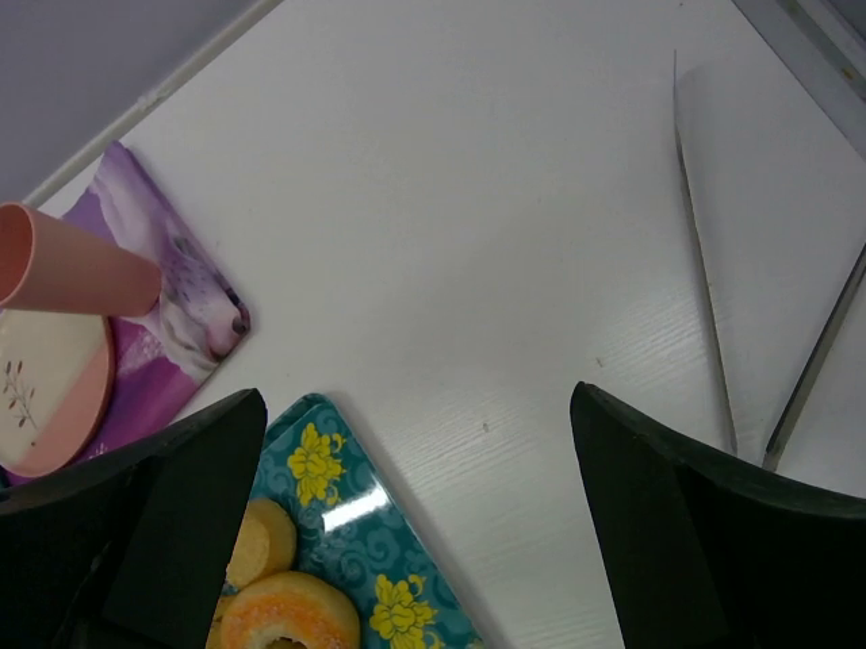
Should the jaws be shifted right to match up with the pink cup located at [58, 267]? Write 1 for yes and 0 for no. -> 0
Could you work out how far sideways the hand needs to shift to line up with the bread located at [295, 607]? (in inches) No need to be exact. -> 4 in to the left
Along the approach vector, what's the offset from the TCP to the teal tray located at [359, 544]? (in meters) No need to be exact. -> 0.05 m
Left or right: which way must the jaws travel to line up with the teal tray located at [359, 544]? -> left
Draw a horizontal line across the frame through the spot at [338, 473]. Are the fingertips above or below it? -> above
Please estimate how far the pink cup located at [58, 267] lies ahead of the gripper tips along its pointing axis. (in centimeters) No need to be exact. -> 23 cm
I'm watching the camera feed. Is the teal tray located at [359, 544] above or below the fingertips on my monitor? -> below
